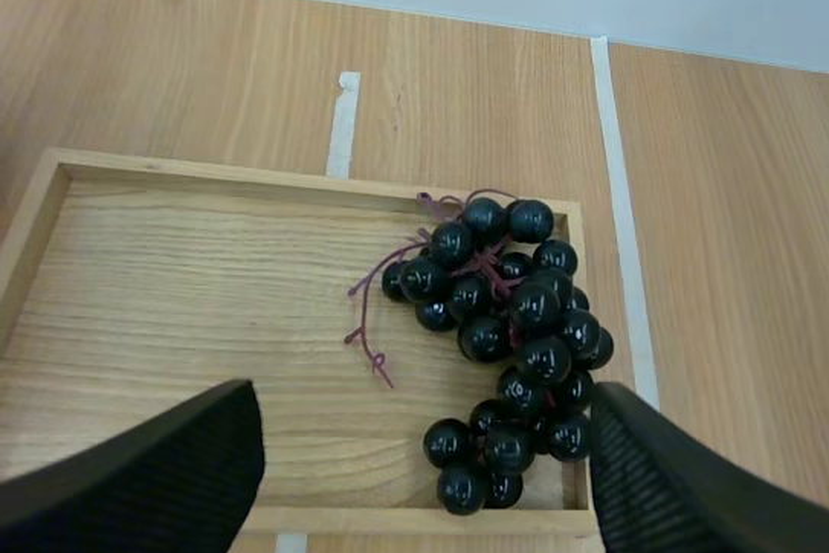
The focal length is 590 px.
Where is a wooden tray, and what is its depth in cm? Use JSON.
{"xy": [161, 280], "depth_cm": 26.9}
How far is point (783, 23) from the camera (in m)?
0.40
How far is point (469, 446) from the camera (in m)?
0.24
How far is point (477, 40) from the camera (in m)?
0.39
